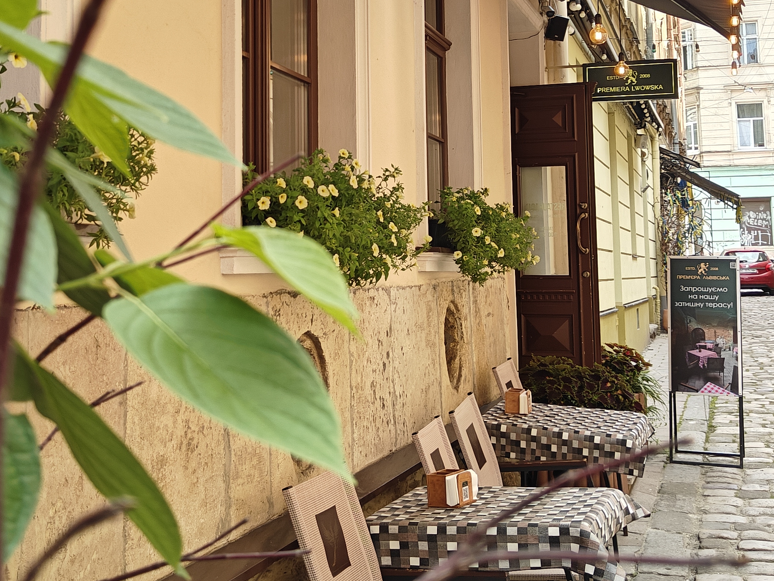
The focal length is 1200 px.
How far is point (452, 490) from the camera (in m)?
3.98
